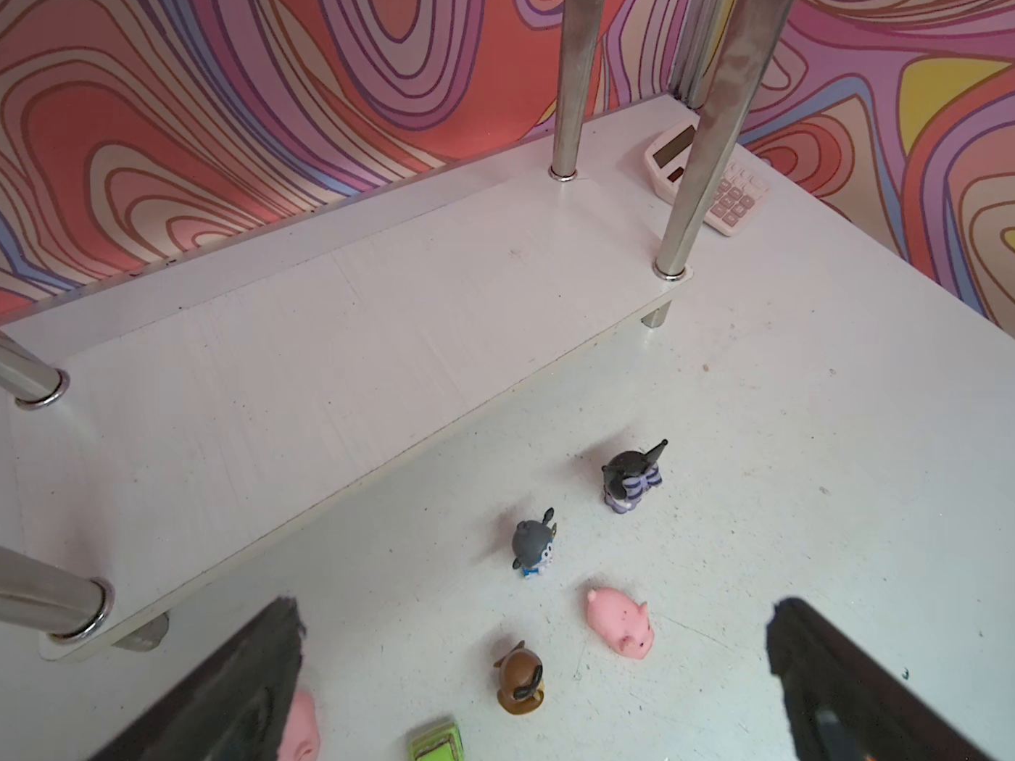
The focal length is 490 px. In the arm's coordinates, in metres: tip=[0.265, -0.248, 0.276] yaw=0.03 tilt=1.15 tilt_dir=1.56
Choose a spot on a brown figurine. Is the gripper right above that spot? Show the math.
Brown figurine: at (518, 678)
Where the gripper would land: (495, 729)
Error right in the picture: about 0.011 m
Error up in the picture: about 0.020 m
Picture right, in the arm's axes = (cos(yaw), sin(yaw)) = (cos(0.03), sin(0.03)) = (1.000, 0.030)
Picture up, in the arm's axes = (-sin(yaw), cos(yaw)) = (-0.030, 1.000)
Move = error right * picture right + error up * picture up = 0.011 * (1.000, 0.030) + 0.020 * (-0.030, 1.000) = (0.010, 0.020) m
Goal = tip + move = (0.265, -0.248) + (0.010, 0.020) = (0.275, -0.228) m
Length of the move = sqrt(0.010^2 + 0.020^2) = 0.022 m
Lined up (within 0.02 m)? 0.022 >= 0.02, so no
